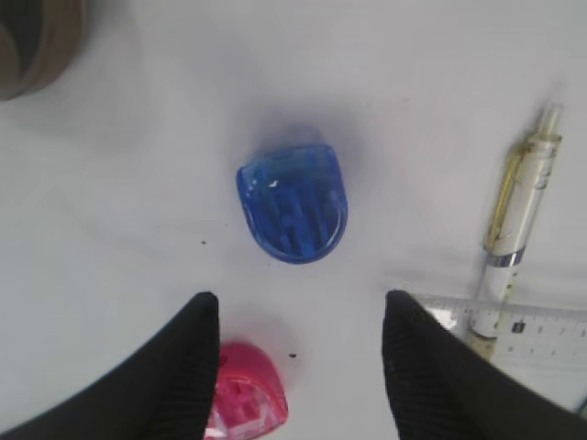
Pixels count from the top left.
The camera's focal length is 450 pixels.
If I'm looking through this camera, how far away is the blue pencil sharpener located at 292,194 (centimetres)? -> about 15.4 centimetres
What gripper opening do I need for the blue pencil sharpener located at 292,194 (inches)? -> about 1.4 inches
